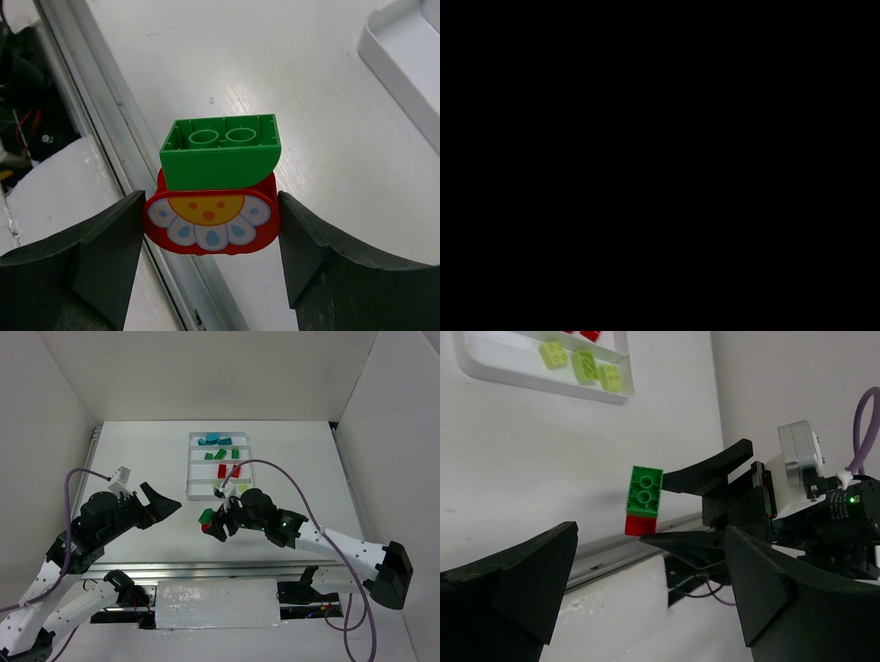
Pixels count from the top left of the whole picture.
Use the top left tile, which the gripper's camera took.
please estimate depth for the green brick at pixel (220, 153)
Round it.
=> About 12 cm.
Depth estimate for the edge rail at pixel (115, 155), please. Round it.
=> About 38 cm.
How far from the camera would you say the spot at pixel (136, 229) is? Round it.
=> About 13 cm.
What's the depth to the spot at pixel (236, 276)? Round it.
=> About 31 cm.
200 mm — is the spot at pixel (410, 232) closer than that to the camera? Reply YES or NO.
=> NO.
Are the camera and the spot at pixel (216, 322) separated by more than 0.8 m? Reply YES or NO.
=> NO.
